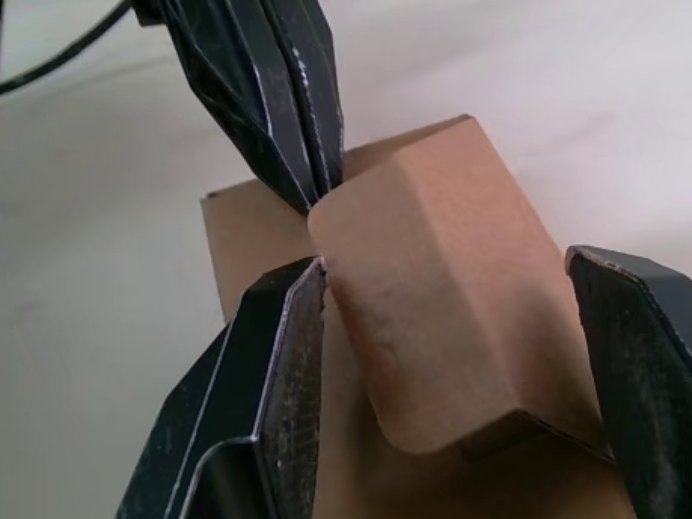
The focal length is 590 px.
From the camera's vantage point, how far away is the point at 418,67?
0.236 meters

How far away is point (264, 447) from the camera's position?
0.203ft

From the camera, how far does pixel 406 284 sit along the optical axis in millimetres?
99

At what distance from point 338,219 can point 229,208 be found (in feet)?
0.125

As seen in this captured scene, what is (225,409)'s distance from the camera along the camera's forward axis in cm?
6.5

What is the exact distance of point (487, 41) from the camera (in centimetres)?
23.9

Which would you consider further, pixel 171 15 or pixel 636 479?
pixel 171 15

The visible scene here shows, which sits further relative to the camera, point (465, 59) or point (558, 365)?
point (465, 59)

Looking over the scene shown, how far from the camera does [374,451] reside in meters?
0.099

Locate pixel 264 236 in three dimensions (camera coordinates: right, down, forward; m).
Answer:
(-0.018, -0.005, 0.131)

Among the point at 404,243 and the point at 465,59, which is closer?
the point at 404,243

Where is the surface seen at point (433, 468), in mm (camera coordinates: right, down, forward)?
(14, 34, 94)

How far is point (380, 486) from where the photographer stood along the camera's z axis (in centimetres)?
9.5

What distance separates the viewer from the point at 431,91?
0.746 ft

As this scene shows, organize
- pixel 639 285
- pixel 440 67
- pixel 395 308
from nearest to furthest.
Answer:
pixel 639 285
pixel 395 308
pixel 440 67

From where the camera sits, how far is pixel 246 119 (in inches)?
4.58

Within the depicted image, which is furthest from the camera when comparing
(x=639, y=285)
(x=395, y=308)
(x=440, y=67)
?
(x=440, y=67)

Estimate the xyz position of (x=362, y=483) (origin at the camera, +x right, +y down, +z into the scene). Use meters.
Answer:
(0.003, 0.036, 0.096)

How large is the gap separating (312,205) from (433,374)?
0.044 meters

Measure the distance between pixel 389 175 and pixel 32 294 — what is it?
155 mm

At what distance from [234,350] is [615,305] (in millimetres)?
52

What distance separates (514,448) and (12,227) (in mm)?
208
